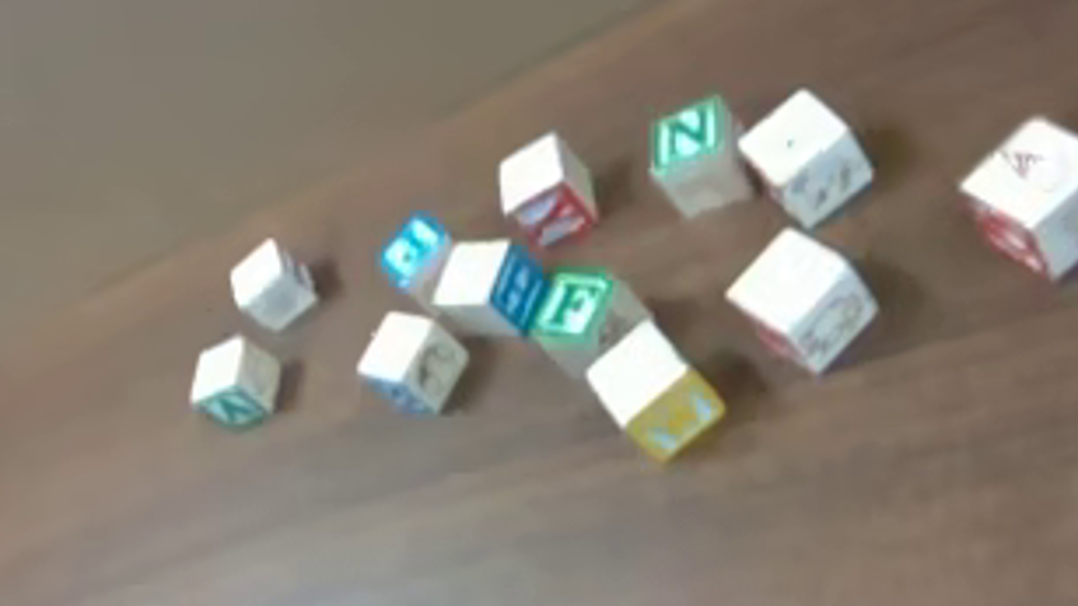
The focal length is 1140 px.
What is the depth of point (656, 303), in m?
0.440
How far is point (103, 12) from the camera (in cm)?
57.9
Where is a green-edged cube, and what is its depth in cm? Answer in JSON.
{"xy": [589, 313], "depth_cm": 41.7}
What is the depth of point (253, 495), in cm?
53.4
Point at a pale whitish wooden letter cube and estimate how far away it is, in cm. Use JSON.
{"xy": [1048, 194], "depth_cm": 32.8}
